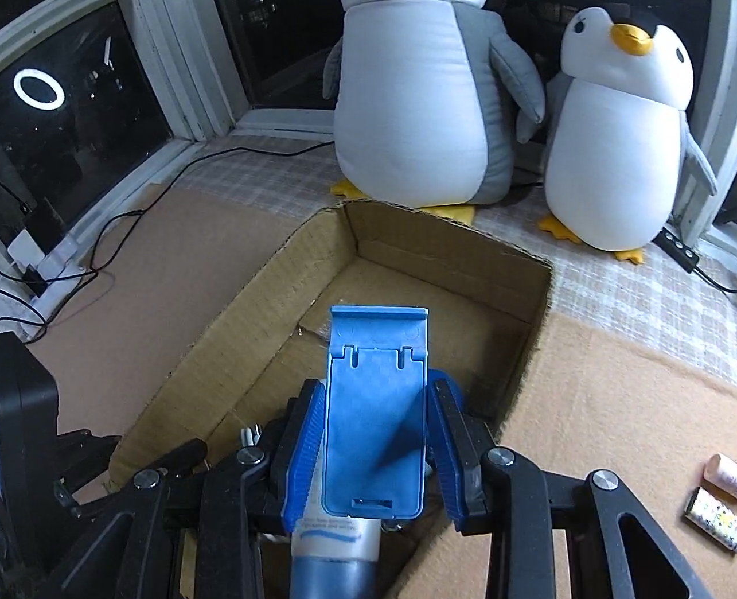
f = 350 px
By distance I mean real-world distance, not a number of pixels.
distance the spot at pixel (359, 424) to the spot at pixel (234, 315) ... 13 cm
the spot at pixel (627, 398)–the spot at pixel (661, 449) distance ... 5 cm
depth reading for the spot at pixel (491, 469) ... 7 cm
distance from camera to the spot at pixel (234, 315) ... 21 cm
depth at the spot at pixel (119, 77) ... 39 cm
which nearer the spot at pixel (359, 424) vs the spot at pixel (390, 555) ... the spot at pixel (359, 424)
